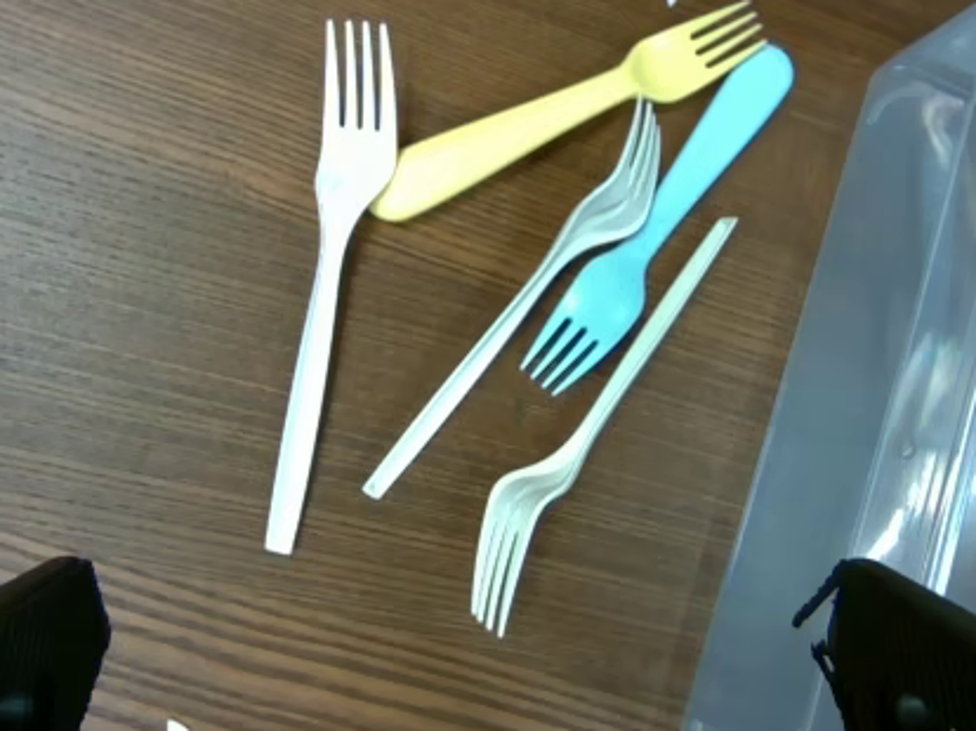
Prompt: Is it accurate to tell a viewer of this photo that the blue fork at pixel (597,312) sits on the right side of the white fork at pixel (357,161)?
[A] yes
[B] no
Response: [A] yes

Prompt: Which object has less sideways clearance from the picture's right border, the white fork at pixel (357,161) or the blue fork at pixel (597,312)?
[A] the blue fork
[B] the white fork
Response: [A] the blue fork

